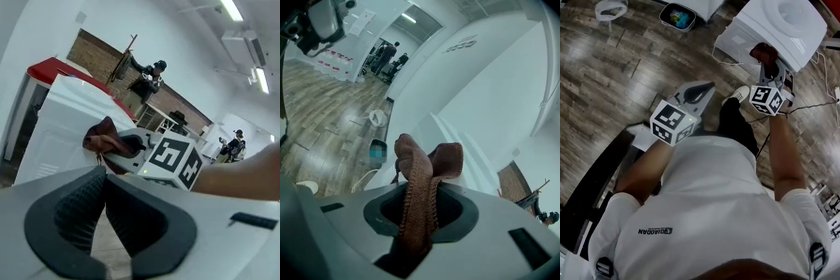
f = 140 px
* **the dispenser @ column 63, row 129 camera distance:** 0.9 feet
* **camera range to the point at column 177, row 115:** 12.5 feet
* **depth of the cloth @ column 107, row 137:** 1.0 feet
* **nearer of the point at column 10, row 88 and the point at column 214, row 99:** the point at column 10, row 88
